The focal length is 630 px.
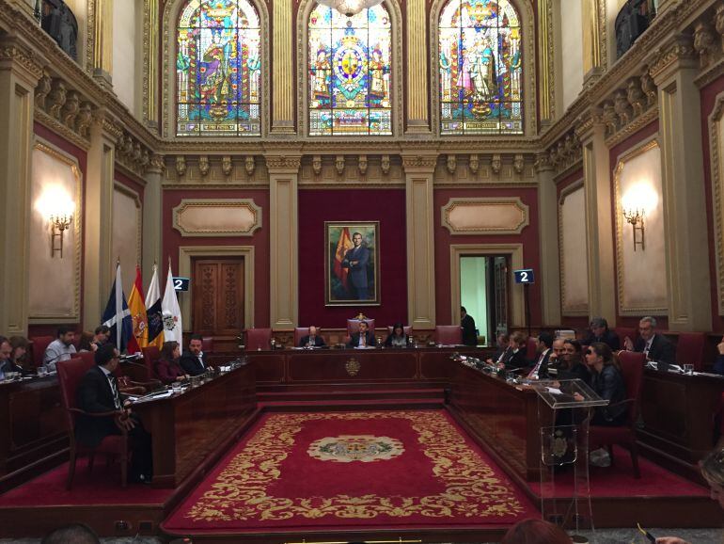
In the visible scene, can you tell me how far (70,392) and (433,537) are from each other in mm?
3168

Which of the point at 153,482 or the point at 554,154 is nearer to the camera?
the point at 153,482

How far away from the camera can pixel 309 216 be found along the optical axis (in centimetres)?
1288

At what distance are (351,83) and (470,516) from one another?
1050cm

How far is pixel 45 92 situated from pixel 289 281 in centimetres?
574

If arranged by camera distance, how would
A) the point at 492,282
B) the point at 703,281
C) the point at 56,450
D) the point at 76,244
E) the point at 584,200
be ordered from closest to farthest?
the point at 56,450, the point at 703,281, the point at 76,244, the point at 584,200, the point at 492,282

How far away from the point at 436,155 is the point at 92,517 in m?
9.95

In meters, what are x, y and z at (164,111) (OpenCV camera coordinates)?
(-4.06, -3.29, 12.87)

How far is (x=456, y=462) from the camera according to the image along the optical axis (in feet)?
19.6

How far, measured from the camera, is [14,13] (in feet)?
22.7

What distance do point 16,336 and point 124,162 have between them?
5007mm

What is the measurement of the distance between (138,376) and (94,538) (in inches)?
253

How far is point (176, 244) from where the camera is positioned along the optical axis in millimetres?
12734

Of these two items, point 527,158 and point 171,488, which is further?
point 527,158

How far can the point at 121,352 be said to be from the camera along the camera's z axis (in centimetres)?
862

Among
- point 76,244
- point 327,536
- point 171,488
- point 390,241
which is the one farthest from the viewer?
point 390,241

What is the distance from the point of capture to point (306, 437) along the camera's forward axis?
7.29 meters

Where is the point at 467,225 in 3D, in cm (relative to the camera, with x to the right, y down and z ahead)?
(218, -96, 1294)

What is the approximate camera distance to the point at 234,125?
43.0 ft

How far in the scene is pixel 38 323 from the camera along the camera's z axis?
7.96 meters

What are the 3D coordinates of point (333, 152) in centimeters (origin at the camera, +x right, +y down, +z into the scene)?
(-58, -241, 1273)

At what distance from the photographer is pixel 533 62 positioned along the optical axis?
42.8 ft

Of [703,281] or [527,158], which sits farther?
[527,158]
